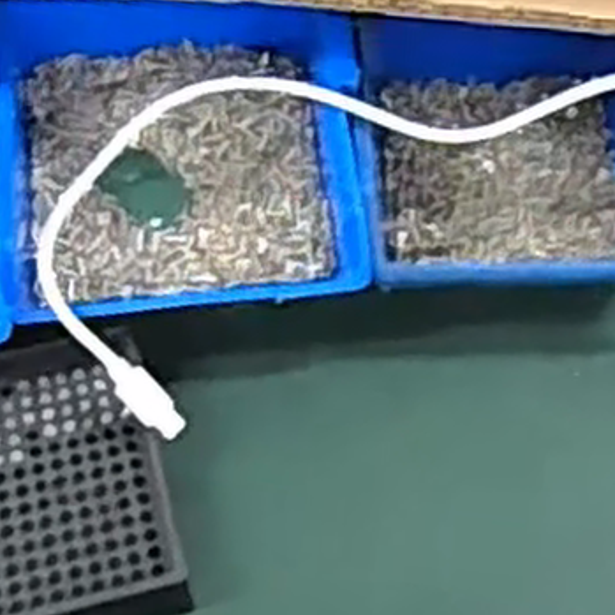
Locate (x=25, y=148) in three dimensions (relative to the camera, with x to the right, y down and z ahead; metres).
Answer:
(-0.099, -0.056, 0.485)

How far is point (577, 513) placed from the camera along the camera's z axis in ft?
1.465

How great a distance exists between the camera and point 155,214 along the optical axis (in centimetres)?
48.1

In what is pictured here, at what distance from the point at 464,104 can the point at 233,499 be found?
0.180 metres

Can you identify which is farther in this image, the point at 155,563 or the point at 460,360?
the point at 460,360

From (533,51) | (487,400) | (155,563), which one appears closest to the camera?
(155,563)

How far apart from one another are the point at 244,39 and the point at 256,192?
0.210 feet

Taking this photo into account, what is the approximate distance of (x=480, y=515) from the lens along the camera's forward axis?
445mm

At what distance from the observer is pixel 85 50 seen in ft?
1.653

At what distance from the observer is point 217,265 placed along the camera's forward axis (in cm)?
46.7

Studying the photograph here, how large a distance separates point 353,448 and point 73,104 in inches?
6.28

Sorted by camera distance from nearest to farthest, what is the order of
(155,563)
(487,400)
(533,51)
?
(155,563) → (487,400) → (533,51)

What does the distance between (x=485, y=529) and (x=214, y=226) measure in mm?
135

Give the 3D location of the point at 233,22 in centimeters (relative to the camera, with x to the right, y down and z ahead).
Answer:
(-2.7, -10.5, 50.9)

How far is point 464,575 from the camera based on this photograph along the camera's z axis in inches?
17.08

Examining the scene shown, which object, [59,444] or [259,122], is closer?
[59,444]

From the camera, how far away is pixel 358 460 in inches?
17.76

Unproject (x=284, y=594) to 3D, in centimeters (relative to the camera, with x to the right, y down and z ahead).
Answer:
(-0.7, 8.6, 42.5)

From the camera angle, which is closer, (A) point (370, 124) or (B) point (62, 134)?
(A) point (370, 124)

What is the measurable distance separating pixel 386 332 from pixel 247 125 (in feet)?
0.294

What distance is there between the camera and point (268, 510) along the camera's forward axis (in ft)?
1.442

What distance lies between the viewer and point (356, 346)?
1.549ft
